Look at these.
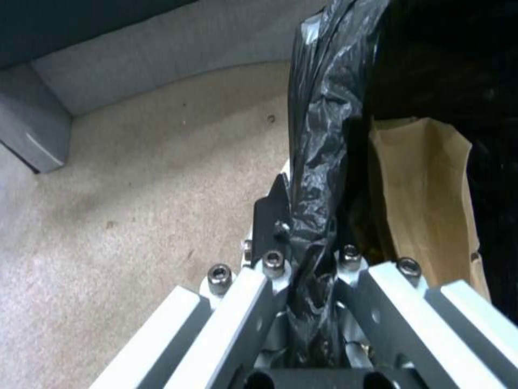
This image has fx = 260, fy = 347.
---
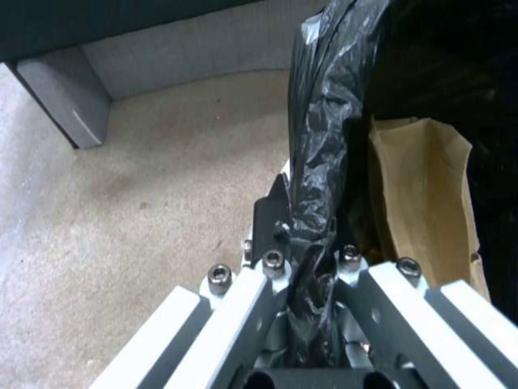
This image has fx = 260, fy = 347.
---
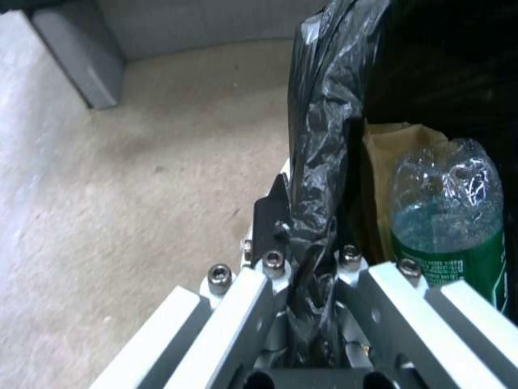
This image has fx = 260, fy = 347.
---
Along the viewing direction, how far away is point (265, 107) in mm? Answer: Around 551 mm.
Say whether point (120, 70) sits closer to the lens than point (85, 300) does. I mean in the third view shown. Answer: No.
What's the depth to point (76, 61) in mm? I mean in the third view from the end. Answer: Around 549 mm.
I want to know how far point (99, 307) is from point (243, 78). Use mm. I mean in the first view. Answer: approx 453 mm
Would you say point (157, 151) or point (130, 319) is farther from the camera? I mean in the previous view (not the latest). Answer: I think point (157, 151).
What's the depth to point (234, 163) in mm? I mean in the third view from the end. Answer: It's 513 mm away.
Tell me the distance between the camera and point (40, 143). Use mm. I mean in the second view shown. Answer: The depth is 623 mm.
